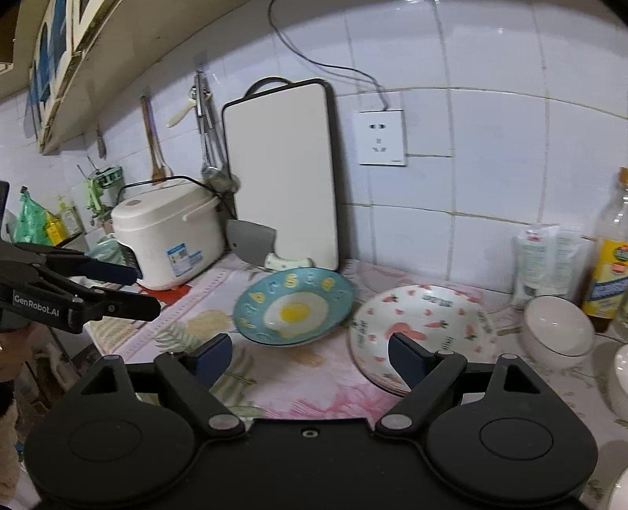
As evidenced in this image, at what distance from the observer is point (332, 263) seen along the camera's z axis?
551 mm

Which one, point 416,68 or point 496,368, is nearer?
point 496,368

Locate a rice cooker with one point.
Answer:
(169, 235)

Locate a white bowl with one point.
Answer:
(559, 330)

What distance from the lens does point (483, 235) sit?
0.41 meters

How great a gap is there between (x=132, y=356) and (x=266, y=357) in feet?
0.86

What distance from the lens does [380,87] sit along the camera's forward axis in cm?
38.6

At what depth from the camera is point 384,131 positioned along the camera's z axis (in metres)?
0.42

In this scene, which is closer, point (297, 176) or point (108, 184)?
point (297, 176)

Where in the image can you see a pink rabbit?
(400, 328)

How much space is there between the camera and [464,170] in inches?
15.08

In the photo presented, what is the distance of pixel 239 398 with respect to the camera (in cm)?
34.7

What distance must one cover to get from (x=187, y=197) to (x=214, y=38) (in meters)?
0.38

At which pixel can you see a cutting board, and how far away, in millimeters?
(283, 173), 537 millimeters

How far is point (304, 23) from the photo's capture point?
1.238ft

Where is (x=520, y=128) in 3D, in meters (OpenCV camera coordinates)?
(0.302, -0.205, 0.296)

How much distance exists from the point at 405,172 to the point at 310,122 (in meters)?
0.18

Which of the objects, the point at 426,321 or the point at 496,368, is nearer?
the point at 496,368

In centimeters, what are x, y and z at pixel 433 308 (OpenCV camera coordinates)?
(18.8, 5.3, 40.8)

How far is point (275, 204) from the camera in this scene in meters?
0.58

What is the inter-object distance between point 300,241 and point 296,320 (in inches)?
7.07
